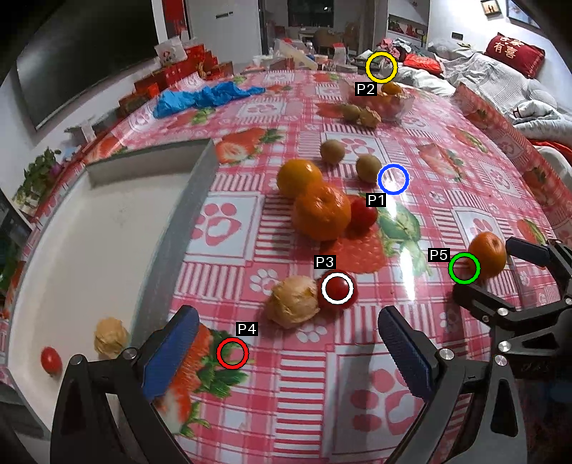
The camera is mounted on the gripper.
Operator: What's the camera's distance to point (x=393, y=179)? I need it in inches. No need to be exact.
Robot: 8 inches
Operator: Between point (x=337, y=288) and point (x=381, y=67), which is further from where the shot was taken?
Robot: point (x=381, y=67)
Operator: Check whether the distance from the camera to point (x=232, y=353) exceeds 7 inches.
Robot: no
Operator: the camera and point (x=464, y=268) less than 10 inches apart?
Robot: yes
